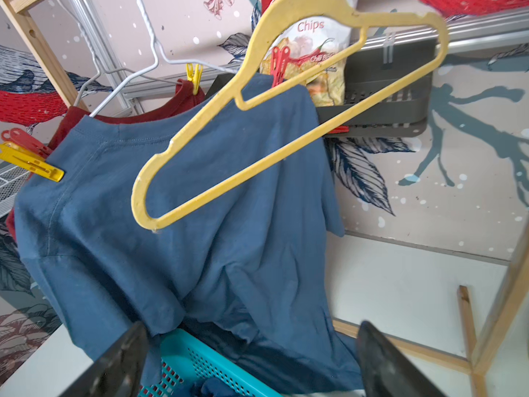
The gap between the jaw tips and the red clothespin at (15,135) is about 30 cm.
Along where the gripper points, the separation between its tips and the blue t-shirt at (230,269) is 26 cm.
Taken left-right from the claw, the blue t-shirt is located 4 cm to the left.
